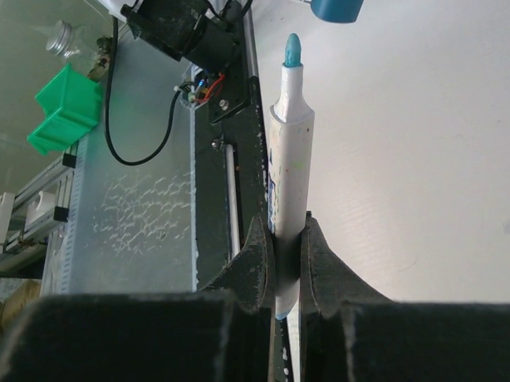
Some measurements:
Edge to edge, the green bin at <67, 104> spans 18.8 centimeters.
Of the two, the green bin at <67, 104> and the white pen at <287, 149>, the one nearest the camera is the white pen.
